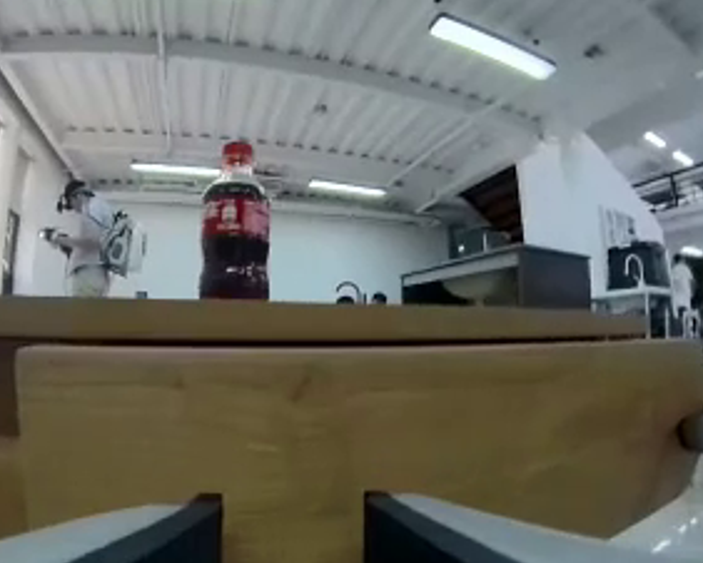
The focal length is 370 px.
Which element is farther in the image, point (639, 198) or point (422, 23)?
point (639, 198)

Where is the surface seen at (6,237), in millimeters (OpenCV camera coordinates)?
(-3779, -572, 3178)

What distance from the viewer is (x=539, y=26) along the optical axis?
2770 millimetres

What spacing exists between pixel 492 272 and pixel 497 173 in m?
4.479

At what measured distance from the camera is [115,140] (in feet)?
13.094

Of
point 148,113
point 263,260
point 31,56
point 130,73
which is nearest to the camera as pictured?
point 263,260

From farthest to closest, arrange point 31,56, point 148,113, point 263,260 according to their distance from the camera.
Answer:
point 148,113 → point 31,56 → point 263,260

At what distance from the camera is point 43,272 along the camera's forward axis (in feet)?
12.346

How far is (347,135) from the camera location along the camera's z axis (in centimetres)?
471.1

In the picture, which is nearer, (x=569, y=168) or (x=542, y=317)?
(x=542, y=317)

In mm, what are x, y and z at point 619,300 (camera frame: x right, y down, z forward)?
(2439, 130, 3123)

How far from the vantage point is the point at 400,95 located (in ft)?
11.524

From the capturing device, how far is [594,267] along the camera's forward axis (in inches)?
145.98

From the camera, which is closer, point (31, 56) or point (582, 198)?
point (31, 56)

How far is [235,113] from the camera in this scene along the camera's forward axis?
4015mm

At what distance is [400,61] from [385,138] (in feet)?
4.795

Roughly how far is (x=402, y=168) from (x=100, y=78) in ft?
13.288

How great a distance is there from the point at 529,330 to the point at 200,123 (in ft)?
15.573

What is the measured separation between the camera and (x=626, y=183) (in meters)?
5.388

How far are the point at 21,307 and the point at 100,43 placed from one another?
3640 mm

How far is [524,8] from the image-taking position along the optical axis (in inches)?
102.27

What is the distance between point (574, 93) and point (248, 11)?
3.339 meters

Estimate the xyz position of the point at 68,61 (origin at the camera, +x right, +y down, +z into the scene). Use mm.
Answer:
(-2537, -2135, 2686)
